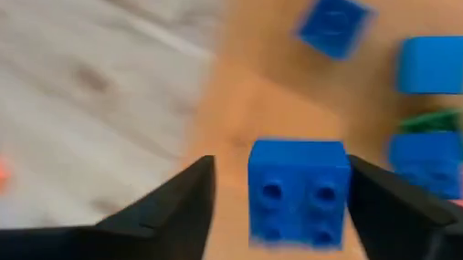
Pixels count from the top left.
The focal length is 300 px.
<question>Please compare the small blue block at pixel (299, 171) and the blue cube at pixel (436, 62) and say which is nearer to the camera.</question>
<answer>The small blue block</answer>
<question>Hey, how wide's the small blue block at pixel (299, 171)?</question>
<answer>~3.0 cm</answer>
